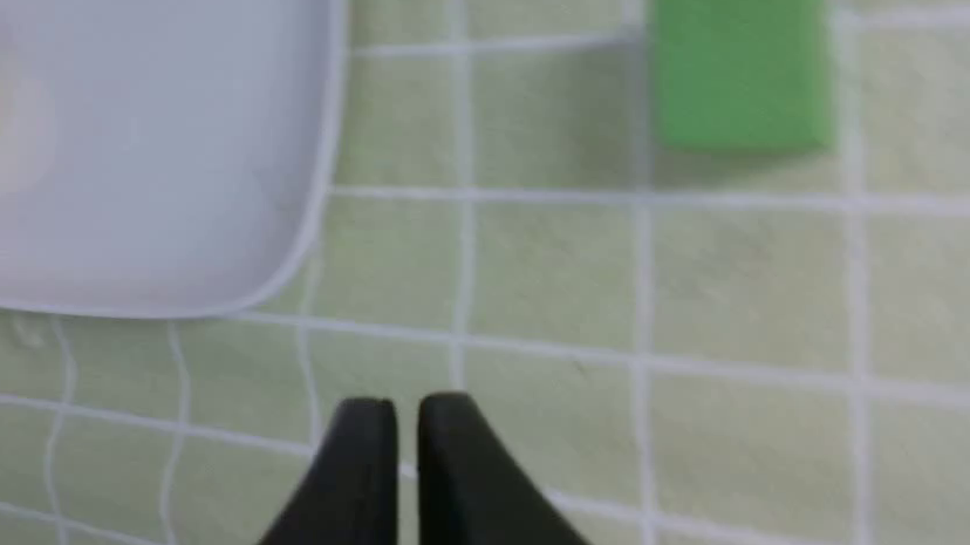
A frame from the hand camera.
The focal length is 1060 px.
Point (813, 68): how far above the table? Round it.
0.03 m
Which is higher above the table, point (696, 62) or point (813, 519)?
point (696, 62)
